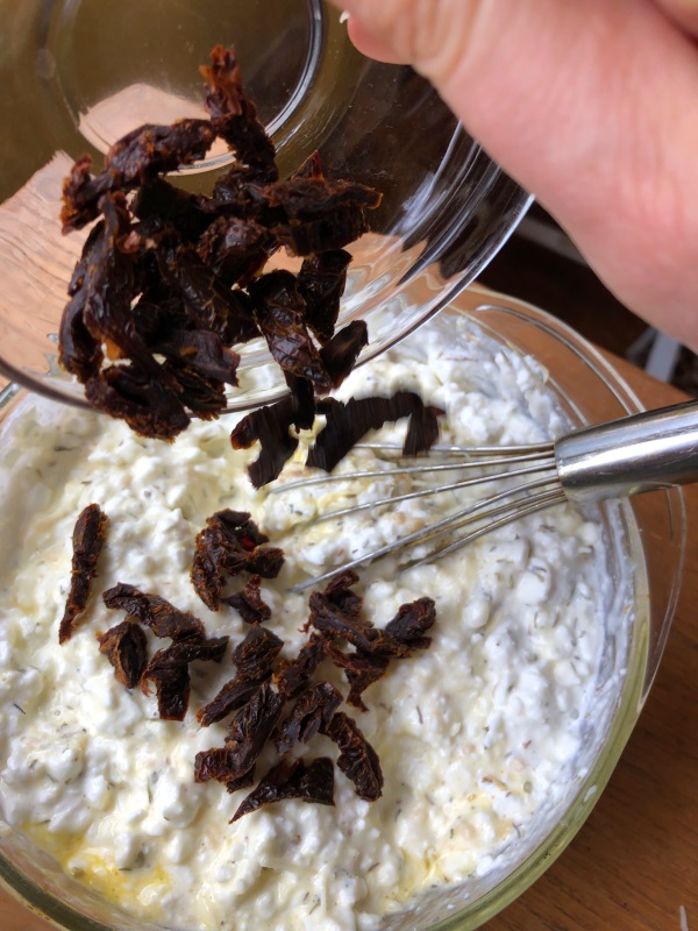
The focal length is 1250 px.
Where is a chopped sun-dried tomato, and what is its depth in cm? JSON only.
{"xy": [83, 565], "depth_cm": 38.2}
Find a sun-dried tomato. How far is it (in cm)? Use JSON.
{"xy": [133, 165], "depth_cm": 30.0}
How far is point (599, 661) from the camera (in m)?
0.400
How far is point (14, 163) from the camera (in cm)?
33.6
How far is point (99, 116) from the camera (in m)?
0.348
